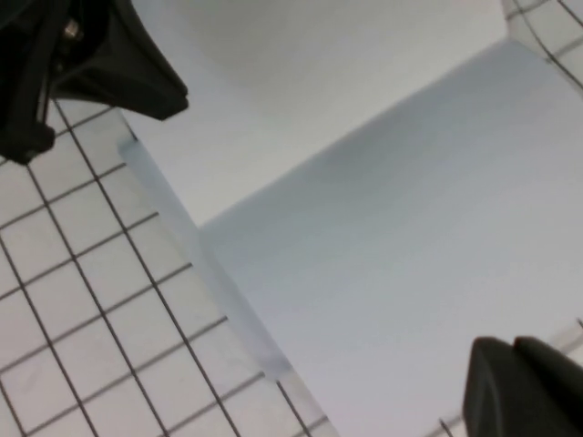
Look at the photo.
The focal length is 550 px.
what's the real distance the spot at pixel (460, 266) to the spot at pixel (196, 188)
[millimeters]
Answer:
~201 millimeters
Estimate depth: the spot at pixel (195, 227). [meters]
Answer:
About 0.409 meters.
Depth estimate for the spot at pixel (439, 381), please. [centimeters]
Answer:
38.2 centimeters from the camera.
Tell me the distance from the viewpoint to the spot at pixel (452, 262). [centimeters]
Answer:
About 40.1 centimeters.
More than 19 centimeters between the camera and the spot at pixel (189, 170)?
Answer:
Yes
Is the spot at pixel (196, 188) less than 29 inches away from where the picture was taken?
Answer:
Yes
